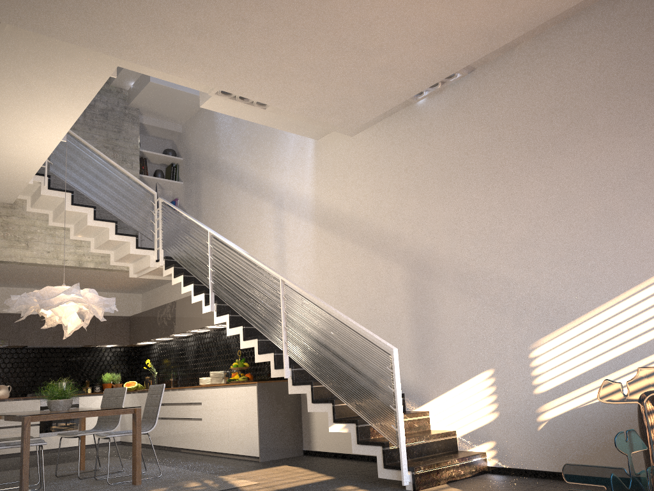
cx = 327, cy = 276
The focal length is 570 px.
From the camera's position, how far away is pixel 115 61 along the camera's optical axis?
469 cm

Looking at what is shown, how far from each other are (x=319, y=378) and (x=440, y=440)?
1.18m

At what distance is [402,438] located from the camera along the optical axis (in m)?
4.28

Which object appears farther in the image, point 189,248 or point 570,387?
point 189,248

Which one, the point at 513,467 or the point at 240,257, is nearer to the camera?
the point at 513,467

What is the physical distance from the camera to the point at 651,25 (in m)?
3.99

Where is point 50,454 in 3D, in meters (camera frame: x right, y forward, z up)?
(-4.25, 8.71, -2.73)

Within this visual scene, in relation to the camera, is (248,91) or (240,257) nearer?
(248,91)

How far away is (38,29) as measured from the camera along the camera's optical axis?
13.2 ft

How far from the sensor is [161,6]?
12.7 feet

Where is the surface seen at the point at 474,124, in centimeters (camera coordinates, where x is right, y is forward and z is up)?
(134, 511, 138)

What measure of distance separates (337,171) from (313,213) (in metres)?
0.62

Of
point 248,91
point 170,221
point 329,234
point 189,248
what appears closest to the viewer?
point 248,91

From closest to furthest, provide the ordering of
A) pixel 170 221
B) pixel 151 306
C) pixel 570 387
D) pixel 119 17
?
pixel 119 17 → pixel 570 387 → pixel 170 221 → pixel 151 306

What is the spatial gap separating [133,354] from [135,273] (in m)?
2.55

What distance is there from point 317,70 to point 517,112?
1.73m

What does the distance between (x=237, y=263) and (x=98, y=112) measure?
4415 mm

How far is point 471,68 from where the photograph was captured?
5.14 metres

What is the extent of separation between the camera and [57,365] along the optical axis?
32.2 feet

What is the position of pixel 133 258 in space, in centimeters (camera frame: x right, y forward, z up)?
(-291, 851, 27)

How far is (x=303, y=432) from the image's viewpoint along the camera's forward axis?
6.74 meters

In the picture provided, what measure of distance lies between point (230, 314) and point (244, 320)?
0.61 feet

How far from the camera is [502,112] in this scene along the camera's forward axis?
4.89 m
